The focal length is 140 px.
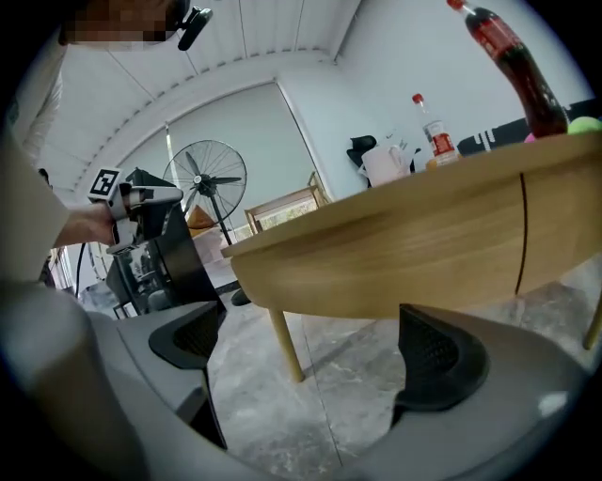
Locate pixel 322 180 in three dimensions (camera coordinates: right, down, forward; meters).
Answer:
(0.222, -0.652, 1.573)

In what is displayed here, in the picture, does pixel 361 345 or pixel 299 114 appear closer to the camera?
pixel 361 345

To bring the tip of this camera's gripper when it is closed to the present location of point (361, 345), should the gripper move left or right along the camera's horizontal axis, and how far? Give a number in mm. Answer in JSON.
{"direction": "right", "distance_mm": 202}

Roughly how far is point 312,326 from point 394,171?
1.30 metres

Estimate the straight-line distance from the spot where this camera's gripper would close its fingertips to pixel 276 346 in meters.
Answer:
0.58

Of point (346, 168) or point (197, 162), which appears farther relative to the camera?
point (346, 168)

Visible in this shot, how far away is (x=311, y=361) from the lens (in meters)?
0.39

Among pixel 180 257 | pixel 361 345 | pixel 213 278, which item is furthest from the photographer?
pixel 213 278

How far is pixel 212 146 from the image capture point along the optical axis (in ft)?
3.15

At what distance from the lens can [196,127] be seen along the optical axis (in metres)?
1.35

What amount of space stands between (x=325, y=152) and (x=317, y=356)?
5.595 feet

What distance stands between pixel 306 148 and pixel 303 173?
0.33 metres

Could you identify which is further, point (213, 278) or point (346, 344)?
point (213, 278)

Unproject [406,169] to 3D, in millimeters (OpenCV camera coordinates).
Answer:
(904, -588, 1005)

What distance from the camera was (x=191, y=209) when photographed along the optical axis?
101.1 cm

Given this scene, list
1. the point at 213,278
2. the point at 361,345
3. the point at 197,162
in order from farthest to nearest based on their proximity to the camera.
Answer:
the point at 213,278
the point at 197,162
the point at 361,345

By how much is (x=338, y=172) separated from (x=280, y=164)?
0.67m

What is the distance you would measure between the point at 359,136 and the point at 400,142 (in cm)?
60.4

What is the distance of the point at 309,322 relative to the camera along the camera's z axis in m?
0.60

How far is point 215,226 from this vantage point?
1183 mm

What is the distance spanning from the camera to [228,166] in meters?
1.01

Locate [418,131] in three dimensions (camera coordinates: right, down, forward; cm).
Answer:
(125.9, -115.1, 107.6)

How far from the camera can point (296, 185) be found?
62.20 inches

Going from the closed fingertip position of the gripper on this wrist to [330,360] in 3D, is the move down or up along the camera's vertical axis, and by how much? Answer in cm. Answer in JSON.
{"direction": "down", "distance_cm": 35.1}

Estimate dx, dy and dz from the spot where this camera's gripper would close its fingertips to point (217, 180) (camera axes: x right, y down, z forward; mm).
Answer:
(-670, -499, 878)

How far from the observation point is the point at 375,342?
1.219ft

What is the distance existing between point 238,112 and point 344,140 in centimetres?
142.8
